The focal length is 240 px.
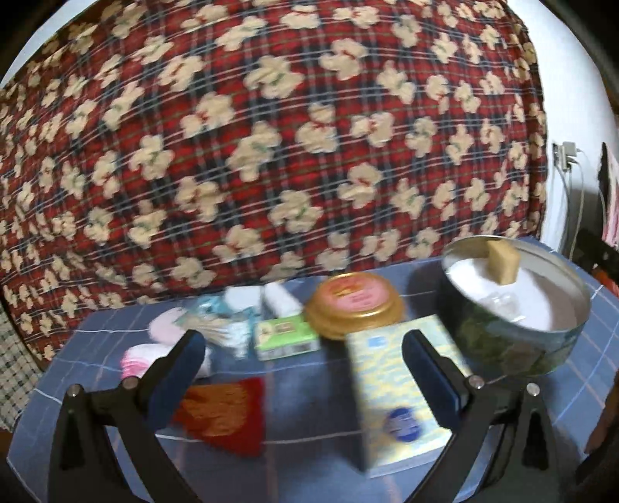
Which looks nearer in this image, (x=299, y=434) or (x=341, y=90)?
(x=299, y=434)

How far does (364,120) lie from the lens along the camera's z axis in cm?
30.4

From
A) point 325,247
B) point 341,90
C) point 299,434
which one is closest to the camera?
point 299,434

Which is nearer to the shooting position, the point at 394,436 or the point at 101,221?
the point at 394,436

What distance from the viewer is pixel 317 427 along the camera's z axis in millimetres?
176

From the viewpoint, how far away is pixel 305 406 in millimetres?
199

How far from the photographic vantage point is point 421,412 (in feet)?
0.404

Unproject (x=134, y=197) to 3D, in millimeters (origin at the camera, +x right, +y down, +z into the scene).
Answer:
(-264, -105, 293)

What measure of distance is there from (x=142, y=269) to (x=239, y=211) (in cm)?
21.6

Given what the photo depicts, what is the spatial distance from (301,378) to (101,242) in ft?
1.334

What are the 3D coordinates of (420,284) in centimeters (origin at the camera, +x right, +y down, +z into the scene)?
(19.3, 3.4, 35.4)

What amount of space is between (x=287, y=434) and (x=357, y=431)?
0.062m

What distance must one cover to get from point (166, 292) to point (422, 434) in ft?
1.454

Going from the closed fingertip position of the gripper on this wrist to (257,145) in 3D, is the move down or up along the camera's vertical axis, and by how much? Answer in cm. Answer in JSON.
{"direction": "up", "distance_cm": 20.0}

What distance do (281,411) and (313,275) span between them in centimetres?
26.4

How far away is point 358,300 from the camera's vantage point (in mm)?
260

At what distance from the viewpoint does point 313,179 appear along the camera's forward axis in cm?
33.7

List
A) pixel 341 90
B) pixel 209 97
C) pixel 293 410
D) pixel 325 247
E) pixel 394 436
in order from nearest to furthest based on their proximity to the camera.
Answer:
pixel 394 436
pixel 293 410
pixel 209 97
pixel 341 90
pixel 325 247

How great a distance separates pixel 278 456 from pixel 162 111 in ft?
1.434

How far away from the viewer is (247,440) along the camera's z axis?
0.151 meters

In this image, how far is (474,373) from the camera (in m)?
0.184

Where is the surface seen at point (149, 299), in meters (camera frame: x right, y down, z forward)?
(-0.310, 0.071, 0.404)

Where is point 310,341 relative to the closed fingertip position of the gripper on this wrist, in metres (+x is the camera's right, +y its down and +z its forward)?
(0.008, 0.052, 0.126)

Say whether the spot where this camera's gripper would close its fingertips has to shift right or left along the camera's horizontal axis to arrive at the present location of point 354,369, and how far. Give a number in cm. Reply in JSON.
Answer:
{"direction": "right", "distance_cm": 4.3}

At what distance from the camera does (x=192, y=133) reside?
0.270m

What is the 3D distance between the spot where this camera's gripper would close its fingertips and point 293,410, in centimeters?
12.4

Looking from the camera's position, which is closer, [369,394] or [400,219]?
[369,394]
